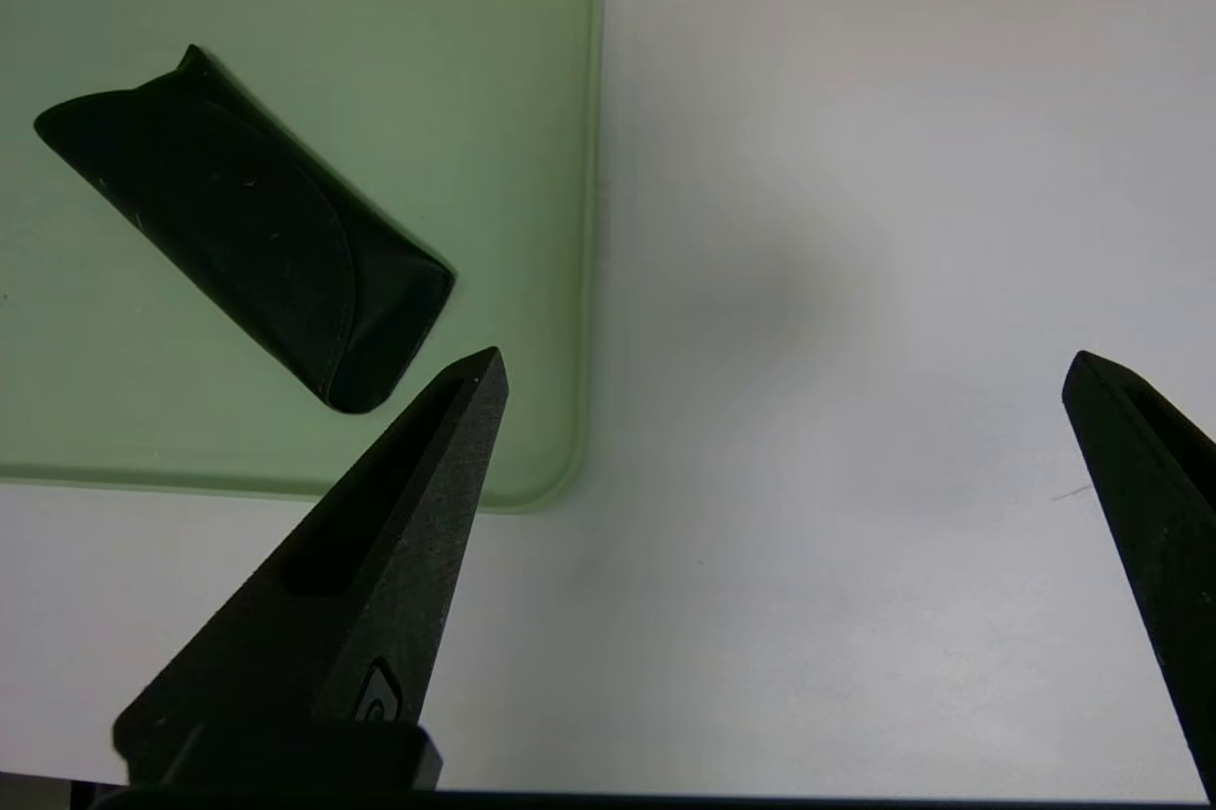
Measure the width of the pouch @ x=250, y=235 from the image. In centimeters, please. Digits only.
7.1

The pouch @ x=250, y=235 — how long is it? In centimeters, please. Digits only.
16.3

